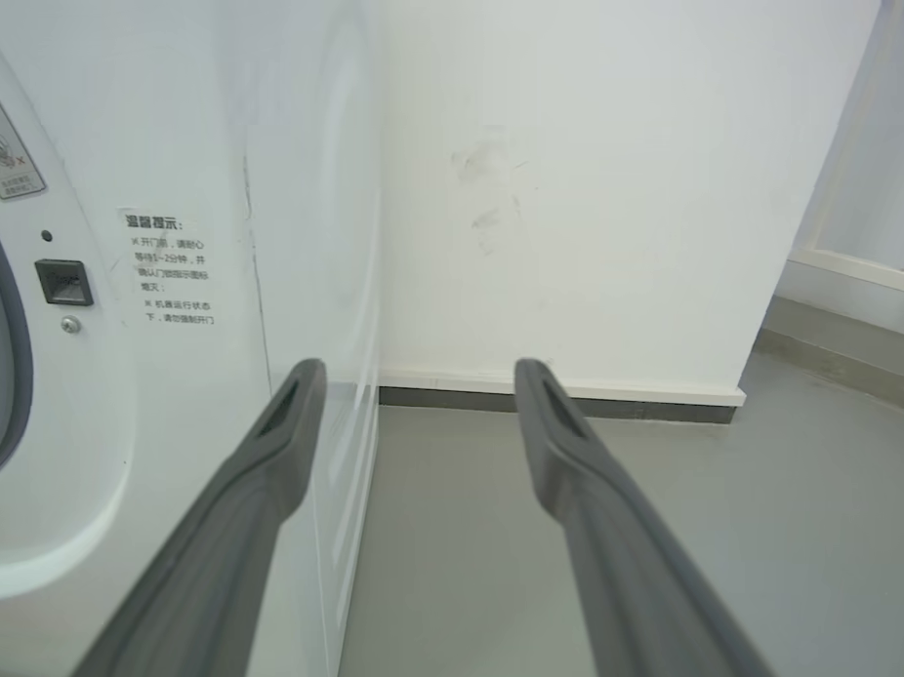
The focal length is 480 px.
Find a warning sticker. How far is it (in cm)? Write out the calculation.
Pixel: (166, 242)
Endpoints: (160, 213), (182, 326)
Size in the image = √((182 - 160)² + (326 - 213)²) = 115 px
True size ≈ 4.9 cm
Depth = focal length · true size / size in the image = 480 · 4.9 / 115 = 20.5 cm
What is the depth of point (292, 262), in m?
0.257
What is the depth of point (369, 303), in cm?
63.7
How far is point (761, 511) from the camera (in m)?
0.740
